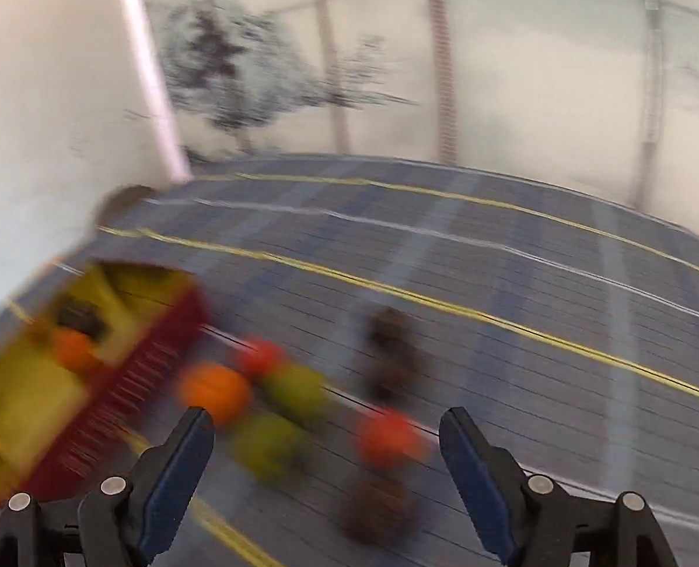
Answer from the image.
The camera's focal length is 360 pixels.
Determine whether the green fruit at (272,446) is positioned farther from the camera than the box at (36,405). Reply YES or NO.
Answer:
NO
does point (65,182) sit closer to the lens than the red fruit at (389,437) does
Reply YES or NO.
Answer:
NO
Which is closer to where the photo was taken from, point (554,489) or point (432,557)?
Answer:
Point (554,489) is the nearer one.
